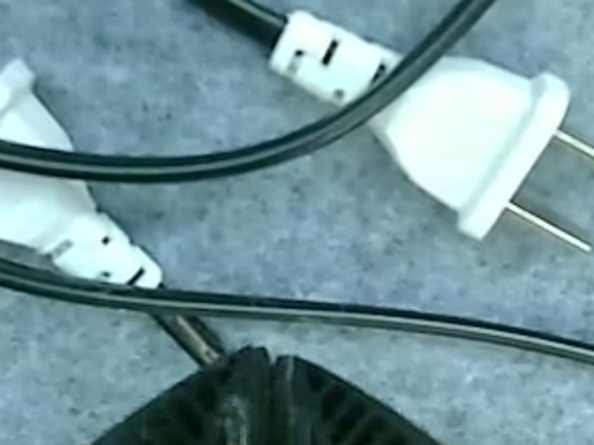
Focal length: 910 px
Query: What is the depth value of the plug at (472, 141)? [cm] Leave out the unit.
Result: 12.7
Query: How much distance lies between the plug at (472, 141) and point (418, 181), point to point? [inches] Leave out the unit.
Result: 0.4
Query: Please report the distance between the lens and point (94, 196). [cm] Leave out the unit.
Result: 14.4
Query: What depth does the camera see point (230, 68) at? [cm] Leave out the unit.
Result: 13.4
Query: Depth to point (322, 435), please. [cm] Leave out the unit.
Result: 11.1
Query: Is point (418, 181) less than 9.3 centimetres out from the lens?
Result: No.
